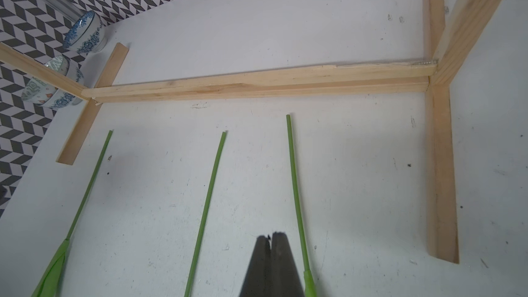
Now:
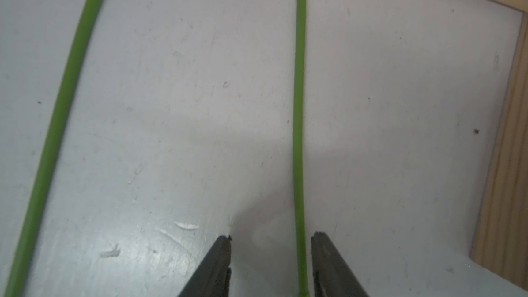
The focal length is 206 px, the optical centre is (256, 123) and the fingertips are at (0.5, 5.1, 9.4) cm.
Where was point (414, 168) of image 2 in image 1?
[369, 194]
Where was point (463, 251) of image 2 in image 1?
[421, 247]
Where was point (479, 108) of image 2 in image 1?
[407, 151]
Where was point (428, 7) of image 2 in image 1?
[361, 106]
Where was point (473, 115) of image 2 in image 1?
[404, 156]
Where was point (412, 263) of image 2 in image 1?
[380, 255]
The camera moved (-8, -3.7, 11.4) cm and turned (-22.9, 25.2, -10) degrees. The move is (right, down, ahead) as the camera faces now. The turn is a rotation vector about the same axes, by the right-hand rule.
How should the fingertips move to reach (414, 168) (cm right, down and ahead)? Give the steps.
Match in image 1: (369, 194)
Lens distortion: small
Corrected for the turn = (369, 194) rotated by (22.9, -25.2, 10) degrees = (260, 113)
Shift in x = 260 - 414 = -154 px
Pixels from centre = 260 - 256 = 4 px
Depth = (focal length * move right - pixels from centre * move ahead) / shift = (206 * (-8) - 4 * 11.4) / (-154) = (-1648 - 45.6) / (-154) = -1693.6 / (-154) = 11.0 cm
Right of the camera ~ 8.4 cm
Down from the camera ~ 2.2 cm
From the fingertips = (right, down, depth) - fingertips = (8.4, 2.2, 11.0) - (0.5, 5.1, 9.4) = (7.9, -2.9, 1.6) cm
Between the fingers? no
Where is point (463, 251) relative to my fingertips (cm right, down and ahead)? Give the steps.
Match in image 1: (421, 247)
Lens distortion: small
Corrected for the turn = (421, 247) rotated by (22.9, -25.2, 10) degrees = (284, 152)
Shift in x = 284 - 463 = -179 px
Pixels from centre = 284 - 256 = 28 px
Depth = (focal length * move right - pixels from centre * move ahead) / shift = (206 * (-8) - 28 * 11.4) / (-179) = (-1648 - 319.2) / (-179) = -1967.2 / (-179) = 11.0 cm
Right of the camera ~ 11.1 cm
Down from the camera ~ 6.4 cm
From the fingertips = (right, down, depth) - fingertips = (11.1, 6.4, 11.0) - (0.5, 5.1, 9.4) = (10.6, 1.3, 1.6) cm
Between the fingers? no
